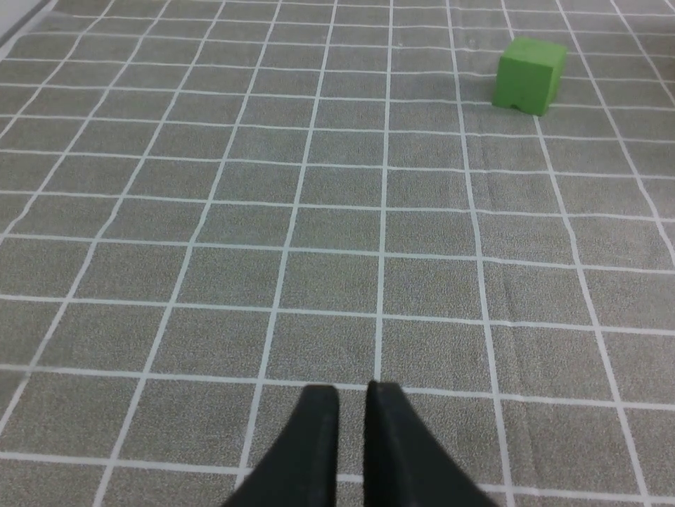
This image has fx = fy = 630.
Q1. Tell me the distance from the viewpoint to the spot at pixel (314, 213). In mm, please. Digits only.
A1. 343

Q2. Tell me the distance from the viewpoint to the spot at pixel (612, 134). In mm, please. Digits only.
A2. 404

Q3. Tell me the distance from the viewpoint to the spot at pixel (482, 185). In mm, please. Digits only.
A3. 363

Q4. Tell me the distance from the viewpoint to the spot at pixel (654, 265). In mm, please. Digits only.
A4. 314

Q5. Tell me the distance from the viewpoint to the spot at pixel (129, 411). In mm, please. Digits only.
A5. 250

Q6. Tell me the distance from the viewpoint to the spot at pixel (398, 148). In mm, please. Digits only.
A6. 390

